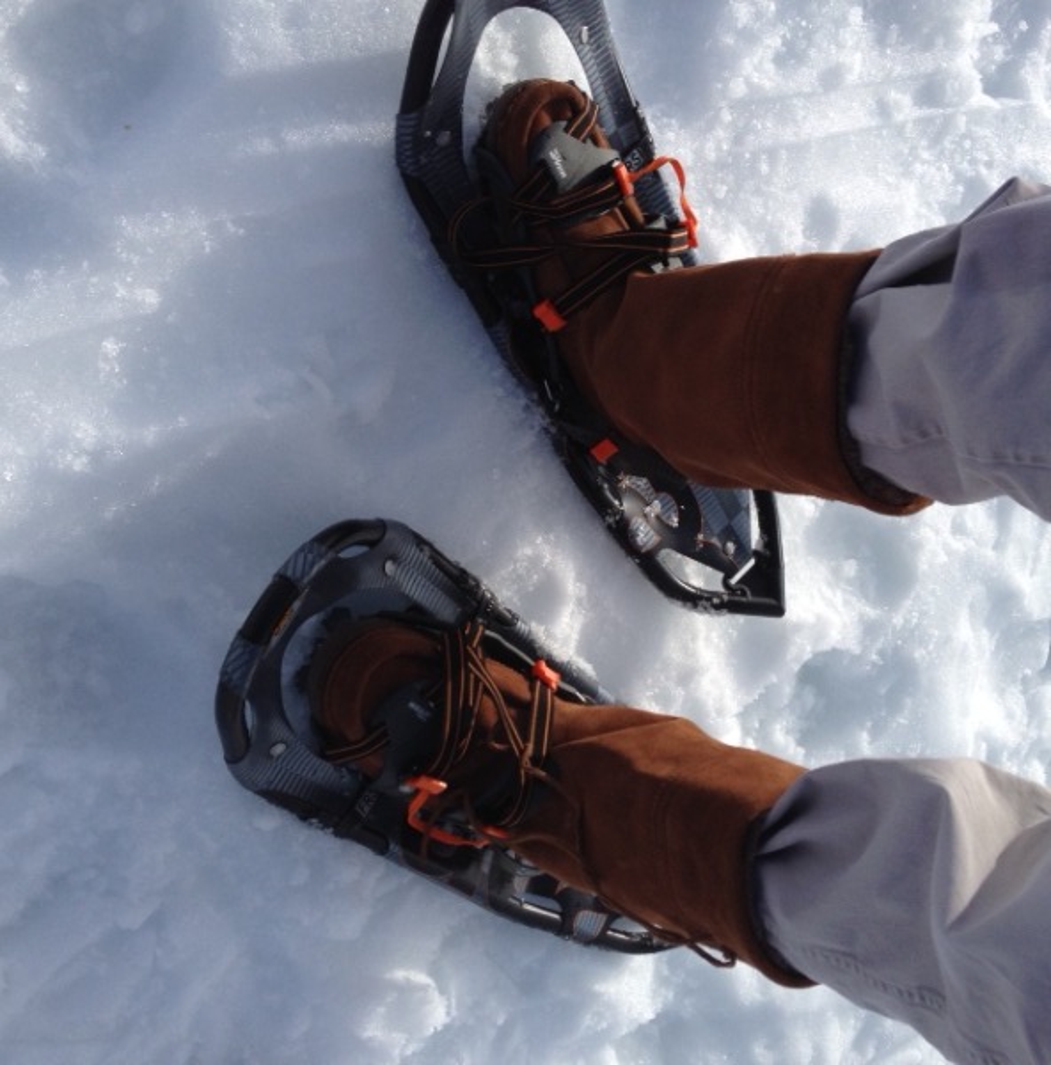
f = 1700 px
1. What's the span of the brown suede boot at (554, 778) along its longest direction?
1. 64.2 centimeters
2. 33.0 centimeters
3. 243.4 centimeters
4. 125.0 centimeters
2. 33.0 centimeters
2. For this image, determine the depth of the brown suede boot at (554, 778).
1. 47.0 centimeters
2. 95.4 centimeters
2. 95.4 centimeters
